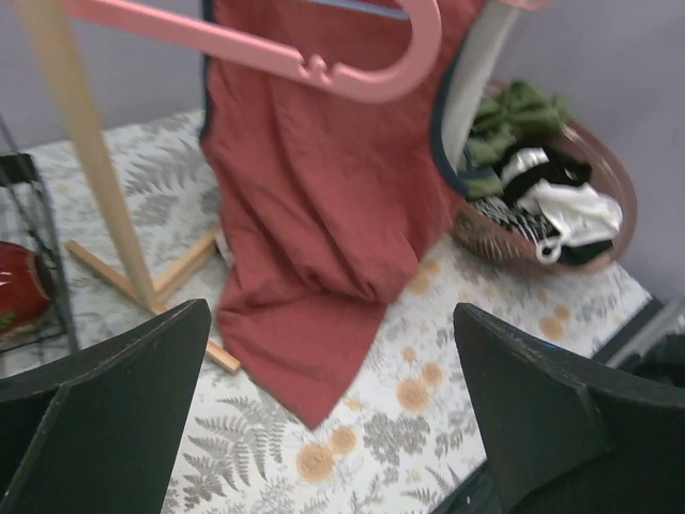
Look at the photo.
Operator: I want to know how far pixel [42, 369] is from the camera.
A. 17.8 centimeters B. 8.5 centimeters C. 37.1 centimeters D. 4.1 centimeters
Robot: B. 8.5 centimeters
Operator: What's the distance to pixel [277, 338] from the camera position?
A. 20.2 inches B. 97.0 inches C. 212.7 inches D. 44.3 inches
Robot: A. 20.2 inches
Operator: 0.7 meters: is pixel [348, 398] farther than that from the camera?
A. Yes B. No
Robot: B. No
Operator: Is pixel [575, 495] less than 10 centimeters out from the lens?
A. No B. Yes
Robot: B. Yes
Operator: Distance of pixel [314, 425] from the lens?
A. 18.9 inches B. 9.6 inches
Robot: A. 18.9 inches
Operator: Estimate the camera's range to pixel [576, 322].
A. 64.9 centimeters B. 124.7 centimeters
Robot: A. 64.9 centimeters
